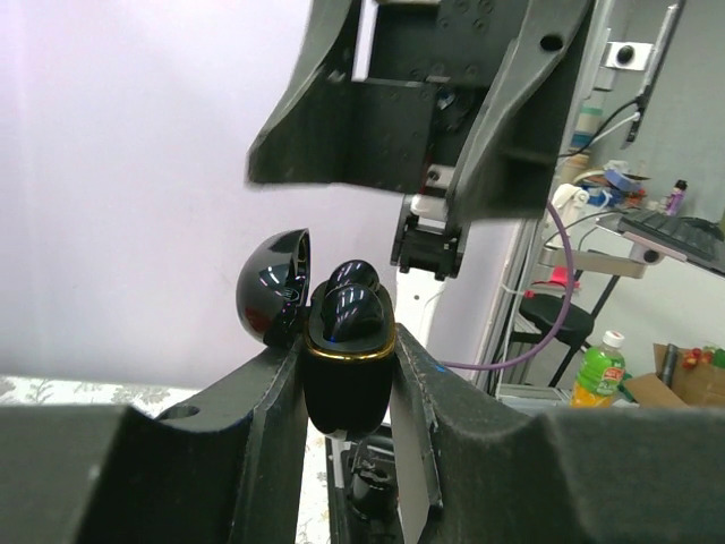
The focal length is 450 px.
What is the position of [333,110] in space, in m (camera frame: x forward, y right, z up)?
(0.190, -0.009, 0.071)

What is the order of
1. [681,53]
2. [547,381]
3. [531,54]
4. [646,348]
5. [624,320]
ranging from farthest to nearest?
[681,53], [624,320], [646,348], [547,381], [531,54]

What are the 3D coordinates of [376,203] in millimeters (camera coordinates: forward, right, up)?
(734, 38, 120)

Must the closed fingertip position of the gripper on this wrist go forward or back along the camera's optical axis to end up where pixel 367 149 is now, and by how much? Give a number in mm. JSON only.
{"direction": "forward", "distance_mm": 63}

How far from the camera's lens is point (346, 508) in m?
0.583

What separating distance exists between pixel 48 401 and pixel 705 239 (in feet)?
3.497

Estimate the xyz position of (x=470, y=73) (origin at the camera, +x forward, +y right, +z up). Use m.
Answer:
(0.193, 0.051, 0.088)

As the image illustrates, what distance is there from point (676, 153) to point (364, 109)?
329.0cm

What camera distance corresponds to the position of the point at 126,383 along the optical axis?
0.798 m

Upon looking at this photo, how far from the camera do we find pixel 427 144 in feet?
0.666

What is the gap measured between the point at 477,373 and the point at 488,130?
784mm

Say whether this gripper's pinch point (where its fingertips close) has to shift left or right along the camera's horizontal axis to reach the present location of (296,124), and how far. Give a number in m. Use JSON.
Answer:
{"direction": "left", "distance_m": 0.020}

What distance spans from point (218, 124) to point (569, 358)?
1.771 m

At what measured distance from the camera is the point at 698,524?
30 mm

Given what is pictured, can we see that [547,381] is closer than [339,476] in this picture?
No

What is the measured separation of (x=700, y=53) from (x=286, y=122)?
11.590 feet

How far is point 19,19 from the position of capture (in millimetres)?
593

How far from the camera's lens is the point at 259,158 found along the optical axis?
0.487 feet

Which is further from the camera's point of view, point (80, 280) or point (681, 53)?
point (681, 53)

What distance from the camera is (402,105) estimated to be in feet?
0.666

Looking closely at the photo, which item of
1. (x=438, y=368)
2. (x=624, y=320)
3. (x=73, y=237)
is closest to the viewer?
(x=438, y=368)

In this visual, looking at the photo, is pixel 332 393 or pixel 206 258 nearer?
pixel 332 393

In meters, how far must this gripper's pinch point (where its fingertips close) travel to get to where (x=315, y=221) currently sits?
0.598

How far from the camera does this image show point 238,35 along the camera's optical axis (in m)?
0.624

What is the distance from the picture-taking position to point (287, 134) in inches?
6.29

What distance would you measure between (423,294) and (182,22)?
0.498m

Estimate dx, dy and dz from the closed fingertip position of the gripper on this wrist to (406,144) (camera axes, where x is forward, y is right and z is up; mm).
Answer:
(56, 26, 79)
